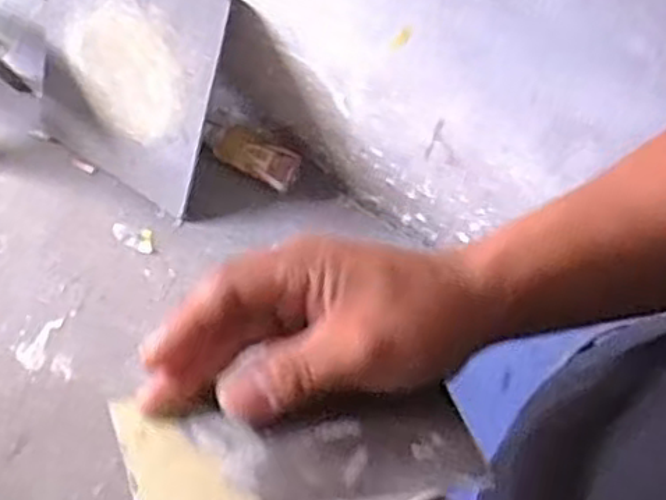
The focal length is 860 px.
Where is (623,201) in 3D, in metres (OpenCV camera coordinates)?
(0.128, -0.022, 0.388)

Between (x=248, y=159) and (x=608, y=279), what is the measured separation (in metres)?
1.086

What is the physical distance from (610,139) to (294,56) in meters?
0.452

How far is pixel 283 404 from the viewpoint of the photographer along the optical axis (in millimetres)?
334

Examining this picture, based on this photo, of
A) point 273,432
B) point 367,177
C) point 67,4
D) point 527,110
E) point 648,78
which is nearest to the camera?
point 273,432

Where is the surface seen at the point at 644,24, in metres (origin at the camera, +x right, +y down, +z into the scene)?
(0.280, -0.204, 0.779)

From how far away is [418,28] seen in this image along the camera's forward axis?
0.972 metres

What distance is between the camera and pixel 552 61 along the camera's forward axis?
90.9cm

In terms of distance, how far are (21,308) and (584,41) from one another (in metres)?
0.977

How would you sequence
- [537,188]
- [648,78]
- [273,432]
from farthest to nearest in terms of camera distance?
[537,188] → [648,78] → [273,432]

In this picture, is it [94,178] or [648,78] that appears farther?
[94,178]

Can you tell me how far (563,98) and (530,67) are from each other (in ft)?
0.169

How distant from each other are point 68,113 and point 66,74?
0.242 ft

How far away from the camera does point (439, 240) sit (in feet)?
4.682

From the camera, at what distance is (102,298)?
55.47 inches

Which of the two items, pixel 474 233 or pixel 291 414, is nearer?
pixel 291 414

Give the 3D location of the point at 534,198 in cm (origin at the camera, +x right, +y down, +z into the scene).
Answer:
(26.7, -7.0, 116.0)

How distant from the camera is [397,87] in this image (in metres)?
1.105

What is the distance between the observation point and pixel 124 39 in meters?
1.264

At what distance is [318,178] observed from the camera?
1.450m

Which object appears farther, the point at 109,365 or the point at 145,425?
the point at 109,365

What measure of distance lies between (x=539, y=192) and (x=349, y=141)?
31.1 cm

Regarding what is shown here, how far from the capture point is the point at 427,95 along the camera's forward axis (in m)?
1.082
